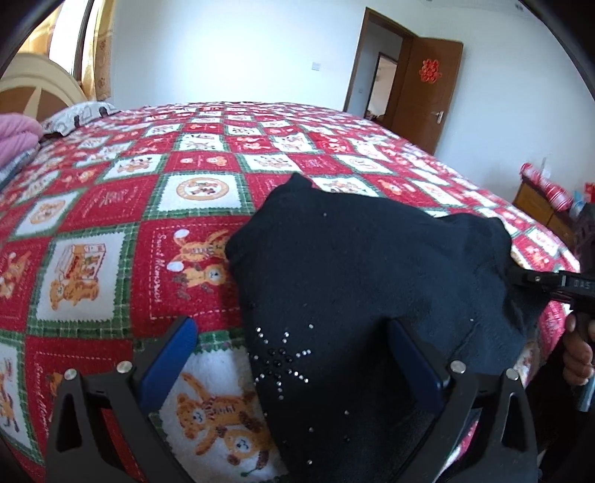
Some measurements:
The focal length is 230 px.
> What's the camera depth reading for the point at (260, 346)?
~9.3 centimetres.
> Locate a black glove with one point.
This image doesn't seem to have a black glove in it.
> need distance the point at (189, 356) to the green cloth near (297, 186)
I can't spot any green cloth.
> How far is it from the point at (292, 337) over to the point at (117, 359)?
~8.5 centimetres.
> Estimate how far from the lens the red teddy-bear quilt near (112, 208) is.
~14.4 centimetres.
